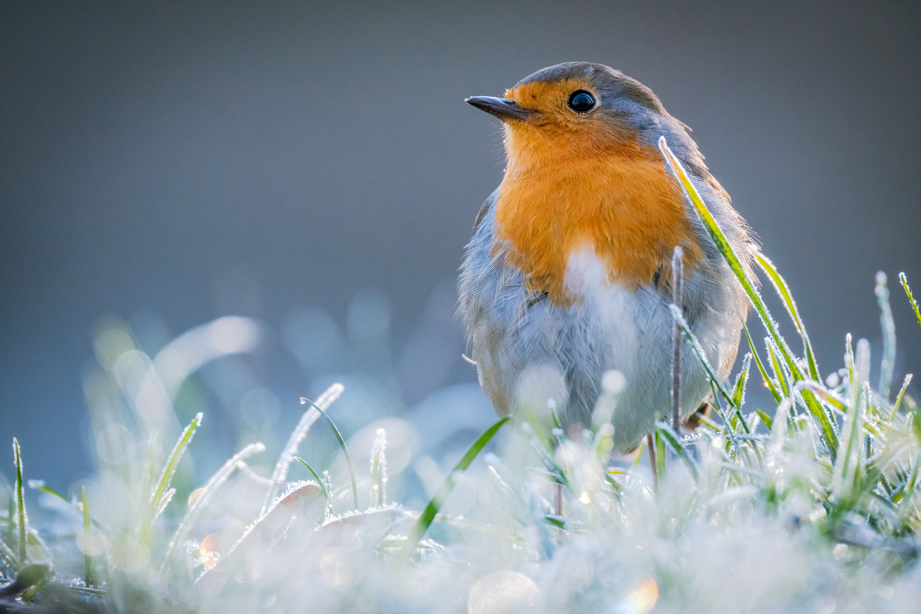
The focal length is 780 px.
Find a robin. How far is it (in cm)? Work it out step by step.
Position in the image: (594, 255)
Edge pixels: (583, 62), (616, 451)
Size in the image = sqrt((616 - 583)^2 + (451 - 62)^2) = 390 px
Physical size ≈ 8.8 cm
Depth = focal length * physical size / size in the image = 780 * 8.8 / 390 = 17.6 cm
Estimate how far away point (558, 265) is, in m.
0.170
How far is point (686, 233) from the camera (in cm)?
16.8
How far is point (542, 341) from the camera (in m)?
0.173
